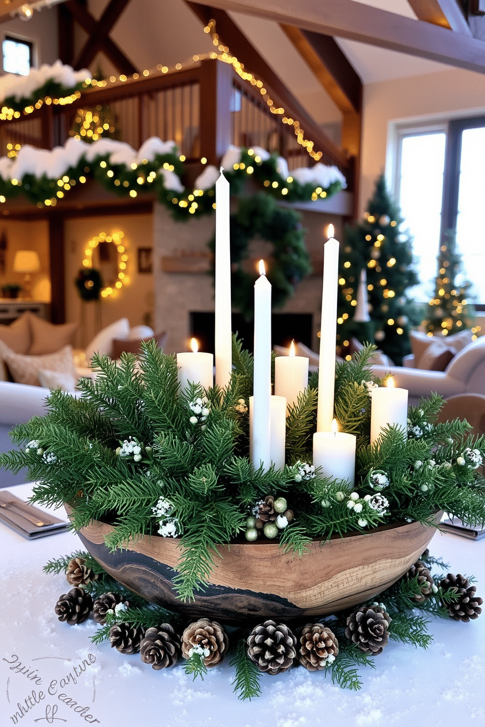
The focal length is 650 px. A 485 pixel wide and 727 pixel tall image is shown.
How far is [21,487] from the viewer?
1244 mm

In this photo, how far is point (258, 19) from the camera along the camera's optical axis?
819 centimetres

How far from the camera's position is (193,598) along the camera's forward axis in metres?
0.58

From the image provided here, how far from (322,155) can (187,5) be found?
3.17 m

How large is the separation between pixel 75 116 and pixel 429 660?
780cm

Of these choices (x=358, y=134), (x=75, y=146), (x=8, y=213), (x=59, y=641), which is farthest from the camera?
(x=8, y=213)

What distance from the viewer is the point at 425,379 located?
3373 mm

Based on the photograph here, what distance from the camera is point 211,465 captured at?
58cm

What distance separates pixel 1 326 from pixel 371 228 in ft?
13.5

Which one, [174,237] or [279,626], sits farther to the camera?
[174,237]

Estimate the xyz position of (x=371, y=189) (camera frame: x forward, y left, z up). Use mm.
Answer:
(8031, -1609, 2168)

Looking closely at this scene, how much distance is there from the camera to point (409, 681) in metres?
0.61

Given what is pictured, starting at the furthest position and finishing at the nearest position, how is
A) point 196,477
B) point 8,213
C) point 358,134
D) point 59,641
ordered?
point 8,213 → point 358,134 → point 59,641 → point 196,477

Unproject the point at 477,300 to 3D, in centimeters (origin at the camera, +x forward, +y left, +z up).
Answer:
(736, -268, 72)

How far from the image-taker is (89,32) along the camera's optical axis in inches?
389

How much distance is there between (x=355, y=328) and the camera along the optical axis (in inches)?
275

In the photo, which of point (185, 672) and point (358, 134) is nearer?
point (185, 672)

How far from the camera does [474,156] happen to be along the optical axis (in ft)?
24.3

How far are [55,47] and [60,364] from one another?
8.62 meters

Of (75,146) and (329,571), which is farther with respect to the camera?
(75,146)

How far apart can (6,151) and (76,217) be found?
1.44 meters

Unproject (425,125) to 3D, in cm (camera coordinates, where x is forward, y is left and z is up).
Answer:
(776, -220, 287)

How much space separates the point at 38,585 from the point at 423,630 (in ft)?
1.50
